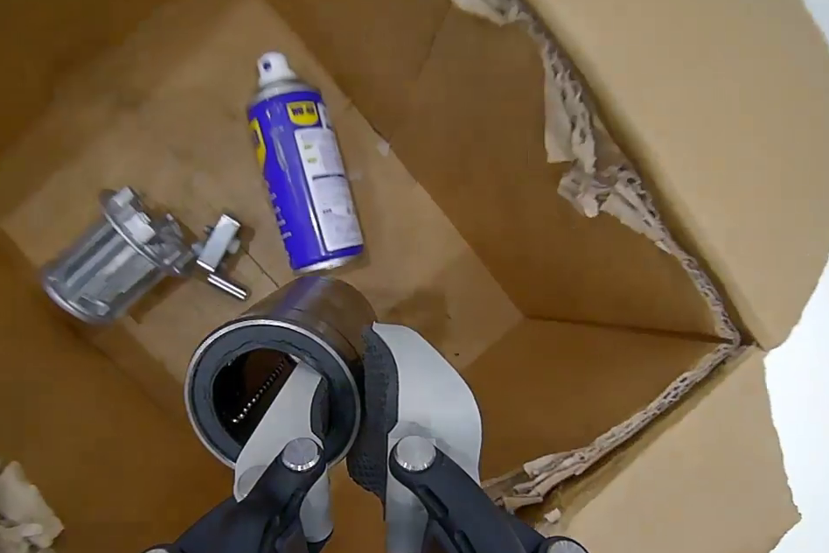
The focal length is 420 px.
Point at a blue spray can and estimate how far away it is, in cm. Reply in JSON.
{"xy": [305, 171], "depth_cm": 22.3}
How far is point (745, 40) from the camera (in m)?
0.127
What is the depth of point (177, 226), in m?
0.232
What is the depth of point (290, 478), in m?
0.085
